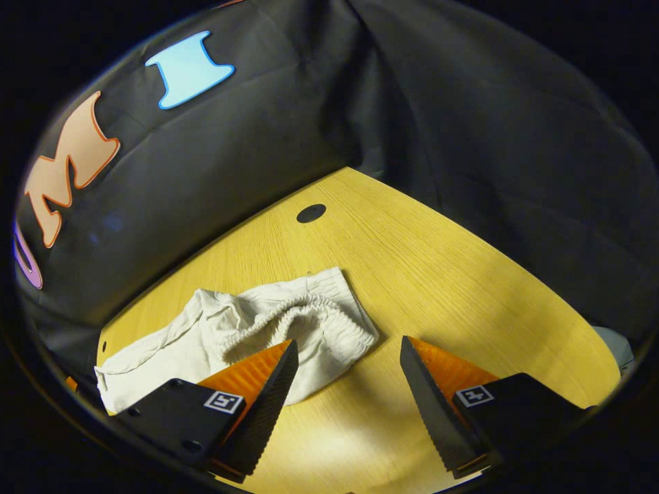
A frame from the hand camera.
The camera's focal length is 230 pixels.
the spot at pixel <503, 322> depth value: 5 in
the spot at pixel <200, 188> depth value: 15 in
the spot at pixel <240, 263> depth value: 13 in
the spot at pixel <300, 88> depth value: 13 in
